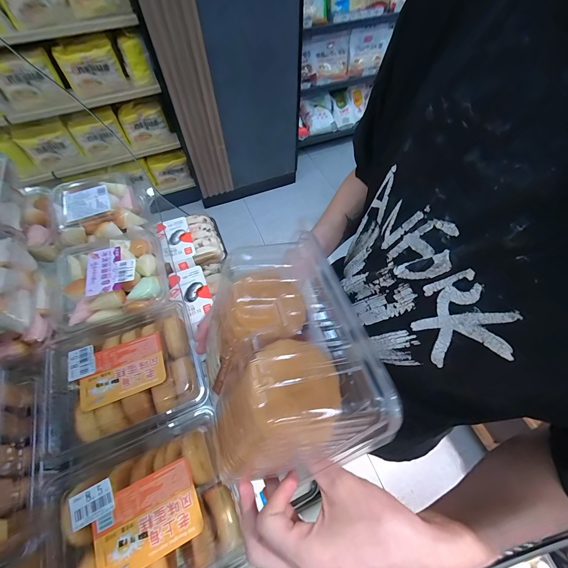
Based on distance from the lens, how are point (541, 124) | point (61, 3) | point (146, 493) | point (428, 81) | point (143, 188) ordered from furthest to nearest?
point (143, 188)
point (61, 3)
point (146, 493)
point (428, 81)
point (541, 124)

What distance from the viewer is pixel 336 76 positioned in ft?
5.437

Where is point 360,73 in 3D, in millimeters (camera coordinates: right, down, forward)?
(447, -1233, 1628)

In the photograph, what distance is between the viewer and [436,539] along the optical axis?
0.607 feet

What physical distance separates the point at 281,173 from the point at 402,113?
1575 mm

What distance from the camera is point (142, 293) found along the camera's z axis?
16.04 inches

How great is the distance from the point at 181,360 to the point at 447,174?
345 millimetres

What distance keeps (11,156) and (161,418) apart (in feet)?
4.662

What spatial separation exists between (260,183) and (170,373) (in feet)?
5.093

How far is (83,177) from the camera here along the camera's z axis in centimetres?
129.9

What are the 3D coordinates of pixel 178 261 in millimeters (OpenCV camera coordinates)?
(-235, -51, 617)

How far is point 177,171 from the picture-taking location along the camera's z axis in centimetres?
155.0

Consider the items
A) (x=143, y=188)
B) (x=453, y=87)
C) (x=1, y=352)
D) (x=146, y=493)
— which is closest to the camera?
(x=453, y=87)

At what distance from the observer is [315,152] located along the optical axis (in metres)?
1.809

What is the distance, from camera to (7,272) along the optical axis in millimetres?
348

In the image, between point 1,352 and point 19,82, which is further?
point 19,82

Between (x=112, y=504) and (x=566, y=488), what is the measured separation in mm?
419

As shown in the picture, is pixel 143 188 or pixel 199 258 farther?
pixel 143 188

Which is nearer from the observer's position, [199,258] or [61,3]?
[199,258]

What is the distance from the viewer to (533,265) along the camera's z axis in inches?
6.44

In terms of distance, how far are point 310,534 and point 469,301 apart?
19.5 centimetres

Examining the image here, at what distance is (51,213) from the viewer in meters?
0.522

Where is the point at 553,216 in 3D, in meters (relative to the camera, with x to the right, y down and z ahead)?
(0.146, -0.037, 0.150)
